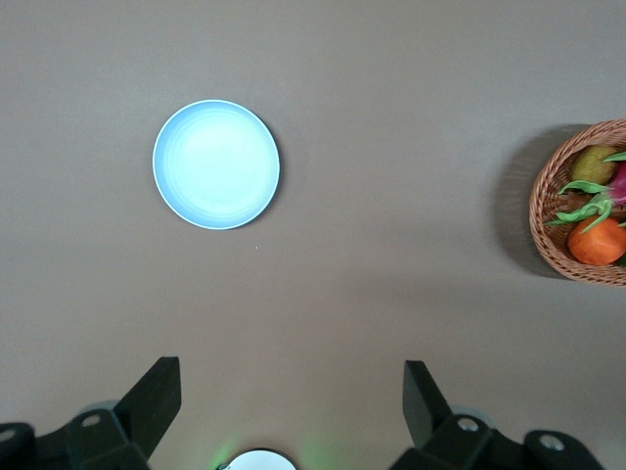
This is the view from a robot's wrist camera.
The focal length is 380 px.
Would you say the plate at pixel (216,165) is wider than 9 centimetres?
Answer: Yes.
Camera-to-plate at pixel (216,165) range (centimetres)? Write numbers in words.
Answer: Sixty-one centimetres.
